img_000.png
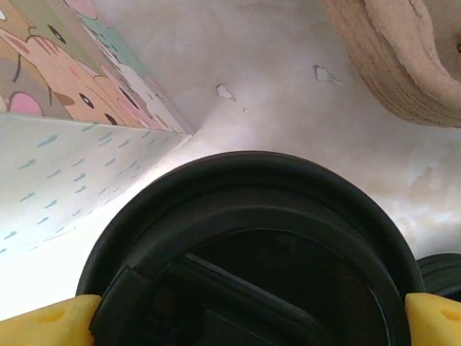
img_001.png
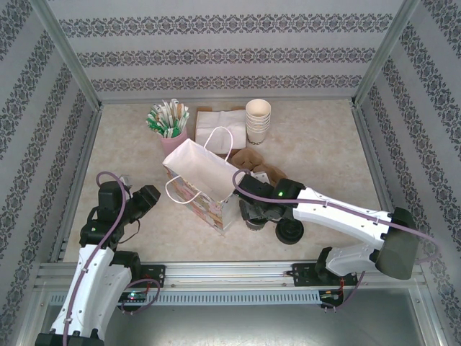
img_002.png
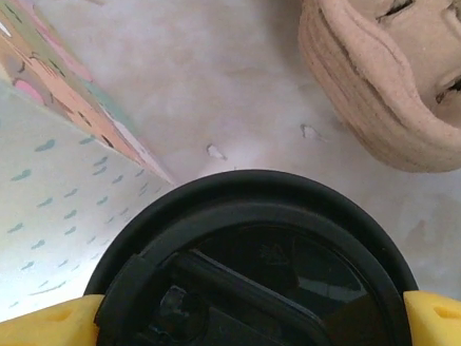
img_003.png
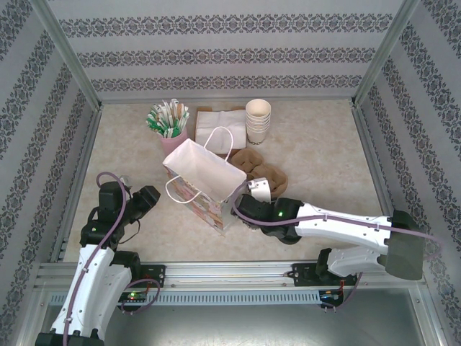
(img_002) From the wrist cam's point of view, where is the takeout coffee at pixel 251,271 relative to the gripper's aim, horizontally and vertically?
Left by 0.0 inches and up by 0.5 inches
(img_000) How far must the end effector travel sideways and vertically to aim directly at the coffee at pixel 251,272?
Left by 0.0 inches and up by 0.5 inches
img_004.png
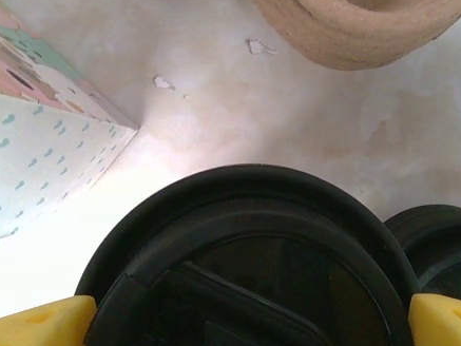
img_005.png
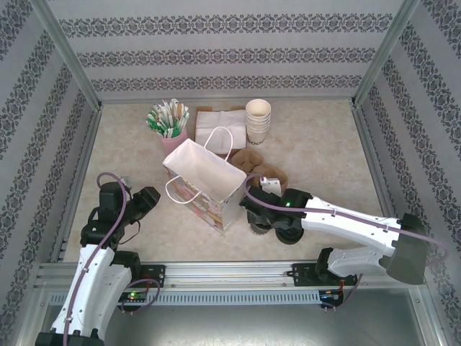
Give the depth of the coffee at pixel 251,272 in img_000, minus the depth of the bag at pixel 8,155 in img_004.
-1.2 inches
